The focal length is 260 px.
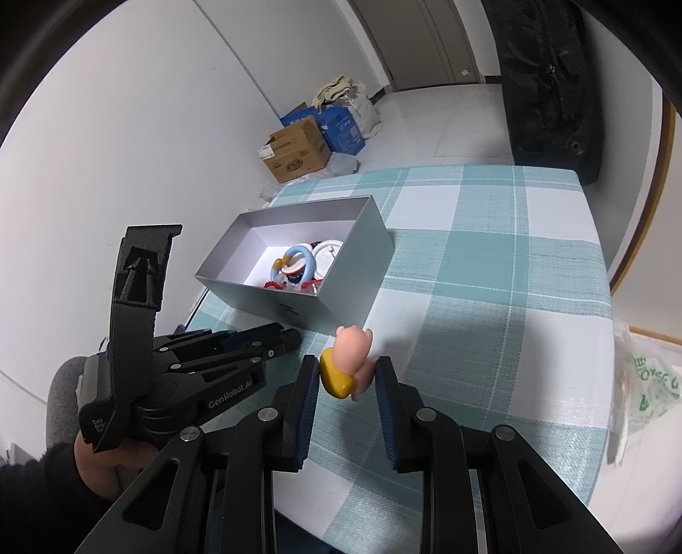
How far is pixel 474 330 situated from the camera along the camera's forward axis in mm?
163

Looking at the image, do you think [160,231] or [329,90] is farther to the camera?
[329,90]

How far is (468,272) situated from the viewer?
19.0 centimetres

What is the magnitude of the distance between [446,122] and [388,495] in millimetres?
1641

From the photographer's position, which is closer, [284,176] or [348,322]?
[348,322]

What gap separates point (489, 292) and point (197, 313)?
0.343 meters

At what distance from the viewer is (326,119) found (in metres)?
1.096

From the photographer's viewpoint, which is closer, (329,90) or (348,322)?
(348,322)

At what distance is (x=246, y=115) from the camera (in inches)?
38.95

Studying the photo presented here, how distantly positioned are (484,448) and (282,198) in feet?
1.381

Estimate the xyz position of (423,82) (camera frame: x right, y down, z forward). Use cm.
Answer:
(67.4, -190.3, 170.0)

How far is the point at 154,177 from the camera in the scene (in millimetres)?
741

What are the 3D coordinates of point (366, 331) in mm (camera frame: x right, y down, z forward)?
(8, 16, 115)

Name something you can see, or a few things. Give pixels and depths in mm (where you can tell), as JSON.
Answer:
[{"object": "plastic bag", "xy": [644, 384]}, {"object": "box", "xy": [341, 294], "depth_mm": 174}]

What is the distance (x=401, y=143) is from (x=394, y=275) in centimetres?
129.6

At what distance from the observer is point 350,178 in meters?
0.351

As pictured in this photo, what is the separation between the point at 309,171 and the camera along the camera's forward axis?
1101 millimetres

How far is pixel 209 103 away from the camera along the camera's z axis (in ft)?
2.676
